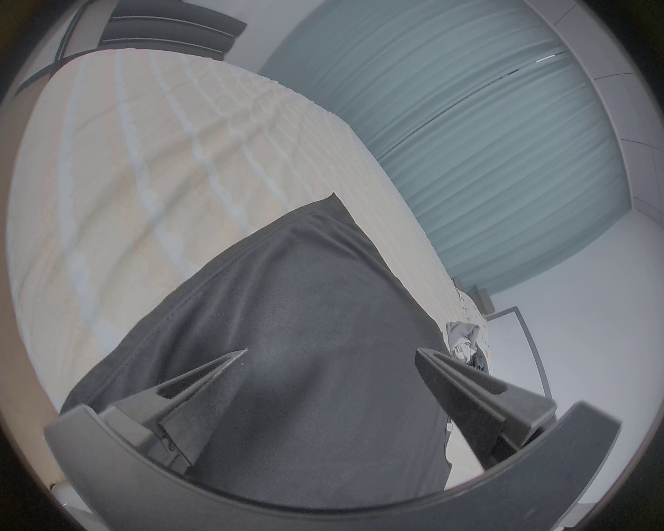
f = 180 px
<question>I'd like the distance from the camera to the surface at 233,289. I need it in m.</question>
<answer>0.139</answer>
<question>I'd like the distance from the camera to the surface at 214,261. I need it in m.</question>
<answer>0.137</answer>
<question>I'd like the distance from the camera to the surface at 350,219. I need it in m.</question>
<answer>0.351</answer>
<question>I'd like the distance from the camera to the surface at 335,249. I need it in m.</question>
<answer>0.267</answer>
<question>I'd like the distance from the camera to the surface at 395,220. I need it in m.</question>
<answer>0.652</answer>
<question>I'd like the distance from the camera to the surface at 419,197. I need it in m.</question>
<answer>1.362</answer>
